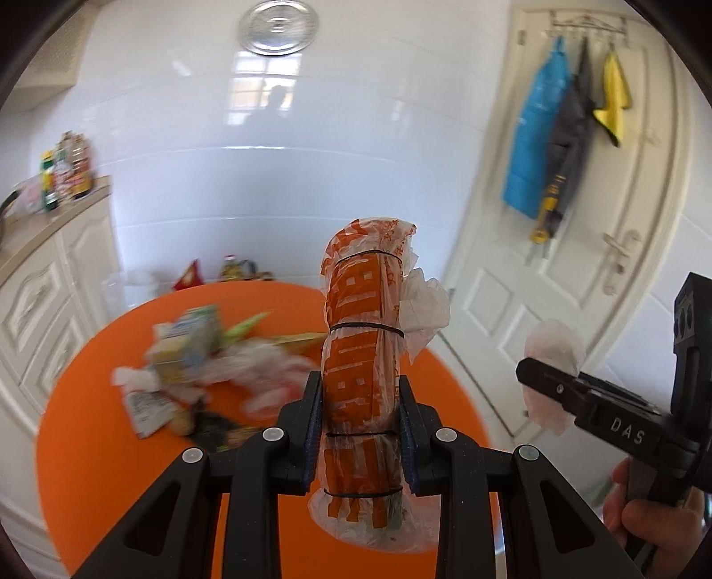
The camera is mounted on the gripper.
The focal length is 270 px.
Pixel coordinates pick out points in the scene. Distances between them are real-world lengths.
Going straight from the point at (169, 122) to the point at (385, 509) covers 1109 millimeters.
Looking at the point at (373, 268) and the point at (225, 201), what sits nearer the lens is the point at (373, 268).
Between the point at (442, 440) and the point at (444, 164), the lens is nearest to the point at (442, 440).
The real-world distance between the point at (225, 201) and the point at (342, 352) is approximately 988 millimeters.
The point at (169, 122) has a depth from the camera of 648 millimeters.
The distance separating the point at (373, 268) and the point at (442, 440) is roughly 74 millimeters.
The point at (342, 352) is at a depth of 102 millimeters.
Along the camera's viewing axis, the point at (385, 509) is 78 millimeters out.
